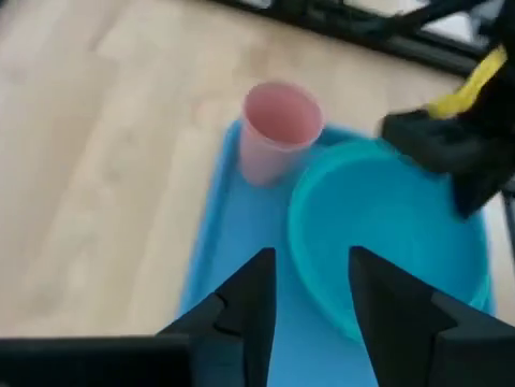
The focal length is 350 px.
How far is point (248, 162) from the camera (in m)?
0.387
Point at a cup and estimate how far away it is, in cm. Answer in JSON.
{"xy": [282, 123], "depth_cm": 38.2}
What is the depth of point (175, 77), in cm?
46.0
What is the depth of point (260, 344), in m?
0.073
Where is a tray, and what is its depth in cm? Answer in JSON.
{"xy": [319, 358], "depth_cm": 36.1}
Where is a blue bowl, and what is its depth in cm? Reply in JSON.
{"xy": [368, 203], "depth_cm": 43.7}
